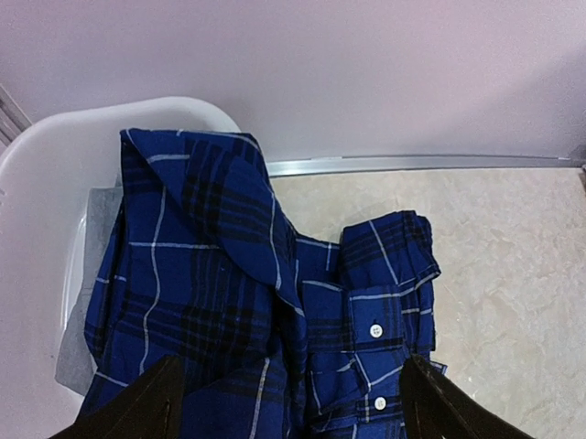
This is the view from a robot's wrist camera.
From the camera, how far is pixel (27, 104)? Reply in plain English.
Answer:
About 243 millimetres from the camera.
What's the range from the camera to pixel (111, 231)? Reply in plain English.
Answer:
I'd estimate 278 millimetres.
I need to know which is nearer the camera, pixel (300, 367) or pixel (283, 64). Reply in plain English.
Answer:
Pixel (300, 367) is closer.
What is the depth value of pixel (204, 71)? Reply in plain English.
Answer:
The camera is 266 millimetres from pixel (204, 71).
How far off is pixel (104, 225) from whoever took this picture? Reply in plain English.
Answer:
It's 280 millimetres away.
